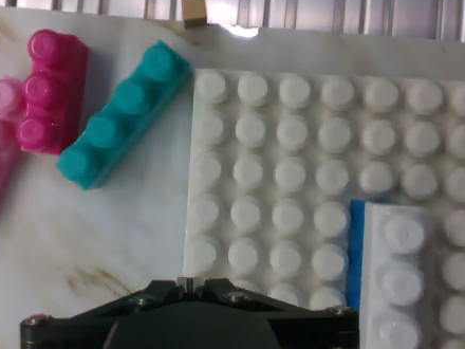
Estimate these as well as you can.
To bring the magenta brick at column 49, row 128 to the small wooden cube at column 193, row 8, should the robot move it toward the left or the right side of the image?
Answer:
right
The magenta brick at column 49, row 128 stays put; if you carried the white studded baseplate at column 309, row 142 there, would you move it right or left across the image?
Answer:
left
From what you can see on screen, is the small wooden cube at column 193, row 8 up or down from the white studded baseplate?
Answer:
up
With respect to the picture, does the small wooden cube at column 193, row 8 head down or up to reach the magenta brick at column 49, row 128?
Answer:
down
